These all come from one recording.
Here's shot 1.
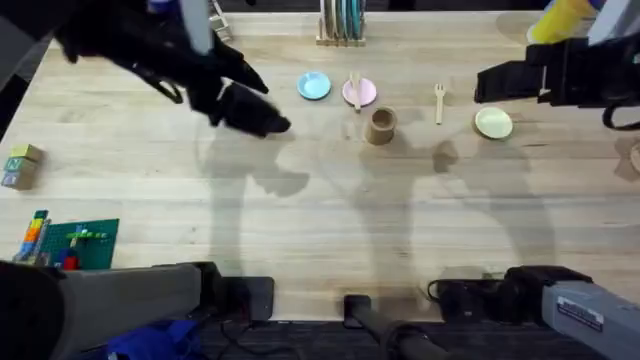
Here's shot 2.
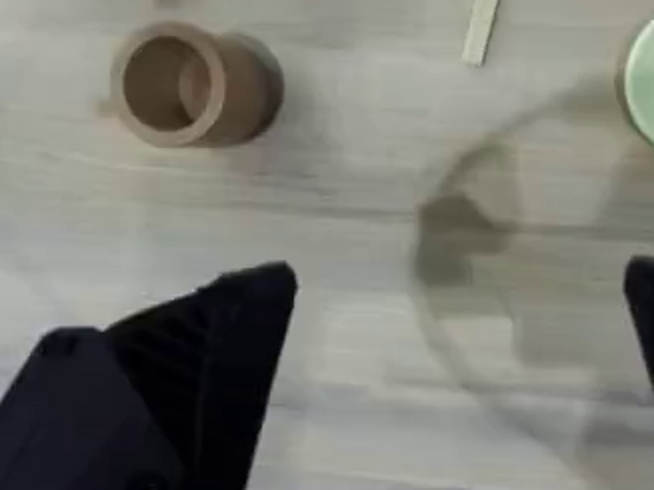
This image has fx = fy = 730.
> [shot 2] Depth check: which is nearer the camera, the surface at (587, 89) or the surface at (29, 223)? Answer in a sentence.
The surface at (587, 89) sits closer.
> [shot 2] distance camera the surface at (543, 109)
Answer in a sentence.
It's about 0.367 meters away.
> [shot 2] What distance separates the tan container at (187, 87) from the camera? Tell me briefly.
0.404 meters.
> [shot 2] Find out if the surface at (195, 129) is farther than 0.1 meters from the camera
yes
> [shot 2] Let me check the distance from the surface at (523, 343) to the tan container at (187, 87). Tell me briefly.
roughly 0.225 meters
